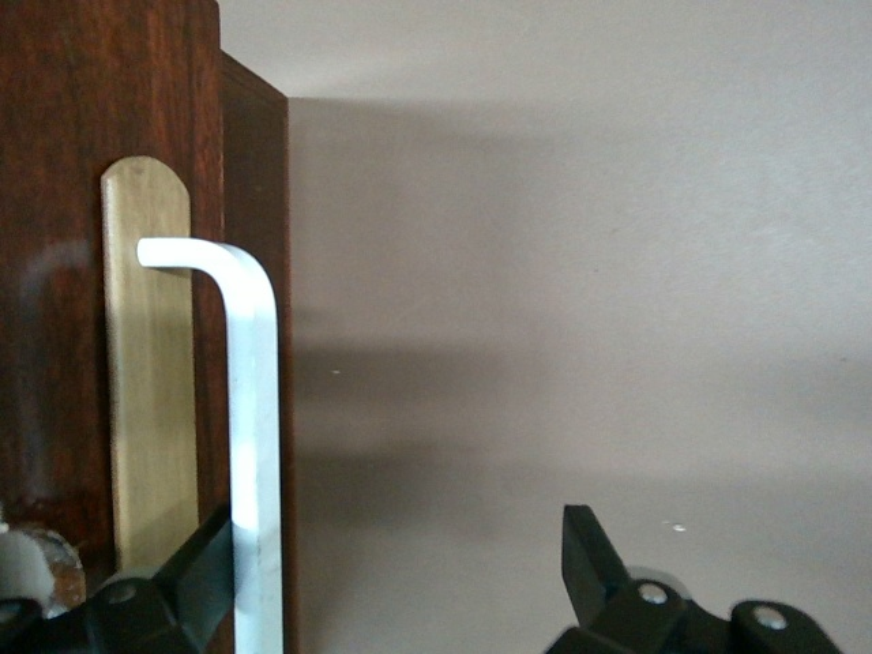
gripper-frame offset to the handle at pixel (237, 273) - 3.8 cm to the left / 8.0 cm up / 3.2 cm back
